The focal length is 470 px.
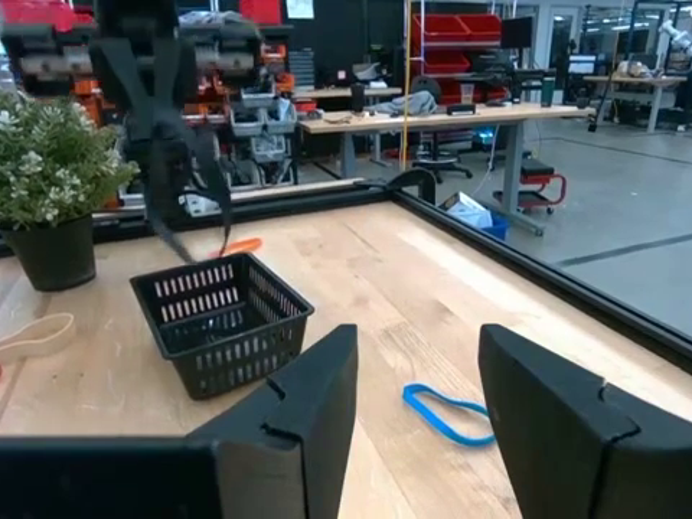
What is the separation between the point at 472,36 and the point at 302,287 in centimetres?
401.5

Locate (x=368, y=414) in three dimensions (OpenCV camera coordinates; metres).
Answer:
(0.016, 0.110, 0.330)

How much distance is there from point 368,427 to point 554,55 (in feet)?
18.28

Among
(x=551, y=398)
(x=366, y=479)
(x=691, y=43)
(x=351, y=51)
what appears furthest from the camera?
(x=691, y=43)

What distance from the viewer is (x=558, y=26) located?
4796mm

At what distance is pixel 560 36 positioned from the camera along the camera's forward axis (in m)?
4.82

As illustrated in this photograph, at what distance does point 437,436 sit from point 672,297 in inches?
92.46

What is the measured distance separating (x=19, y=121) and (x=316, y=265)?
0.33m

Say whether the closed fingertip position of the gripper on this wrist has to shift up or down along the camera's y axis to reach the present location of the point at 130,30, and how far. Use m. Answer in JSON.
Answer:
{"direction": "up", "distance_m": 0.192}

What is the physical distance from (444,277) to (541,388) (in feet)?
1.54

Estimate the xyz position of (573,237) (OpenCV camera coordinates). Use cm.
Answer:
(143.9, -14.2, 288.3)

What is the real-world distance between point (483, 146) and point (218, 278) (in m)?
4.69

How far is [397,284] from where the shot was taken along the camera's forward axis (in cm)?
52.0

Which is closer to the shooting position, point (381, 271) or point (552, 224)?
point (381, 271)

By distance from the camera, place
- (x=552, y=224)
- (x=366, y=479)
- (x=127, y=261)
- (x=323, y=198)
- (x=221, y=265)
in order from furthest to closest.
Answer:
1. (x=552, y=224)
2. (x=323, y=198)
3. (x=127, y=261)
4. (x=221, y=265)
5. (x=366, y=479)

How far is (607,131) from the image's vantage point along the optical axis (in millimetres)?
5698

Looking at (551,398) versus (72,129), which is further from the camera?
(72,129)

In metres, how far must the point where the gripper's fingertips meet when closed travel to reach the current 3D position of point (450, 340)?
0.32

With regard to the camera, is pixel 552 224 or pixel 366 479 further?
pixel 552 224

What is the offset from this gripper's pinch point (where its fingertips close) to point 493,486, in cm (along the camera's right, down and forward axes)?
(7.0, 11.4, 15.9)

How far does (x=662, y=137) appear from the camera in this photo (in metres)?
5.14

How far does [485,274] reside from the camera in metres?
0.54

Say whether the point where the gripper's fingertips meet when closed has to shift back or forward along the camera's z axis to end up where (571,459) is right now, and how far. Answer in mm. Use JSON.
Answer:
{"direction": "back", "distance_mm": 44}

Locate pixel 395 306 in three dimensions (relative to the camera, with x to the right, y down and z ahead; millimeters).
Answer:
(51, 48, 474)

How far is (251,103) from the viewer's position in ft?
7.28

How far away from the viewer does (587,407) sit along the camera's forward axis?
6.4 centimetres

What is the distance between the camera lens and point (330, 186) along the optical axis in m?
0.84
